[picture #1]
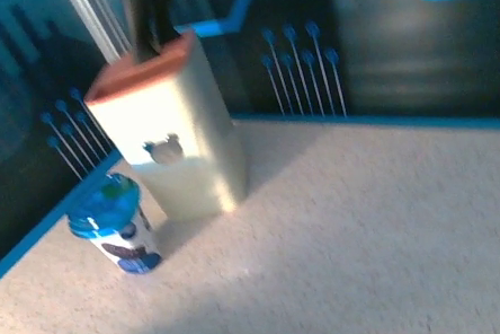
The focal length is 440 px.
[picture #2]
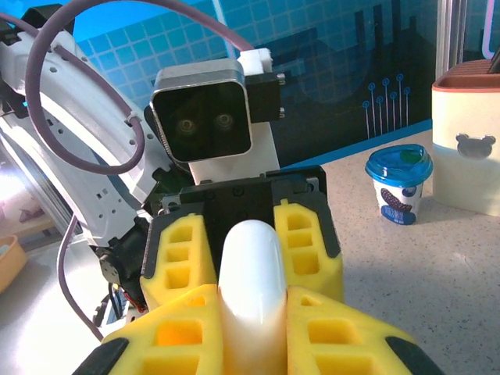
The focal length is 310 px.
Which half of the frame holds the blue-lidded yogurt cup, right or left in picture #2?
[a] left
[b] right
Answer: b
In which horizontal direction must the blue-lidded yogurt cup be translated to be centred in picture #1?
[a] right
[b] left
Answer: a
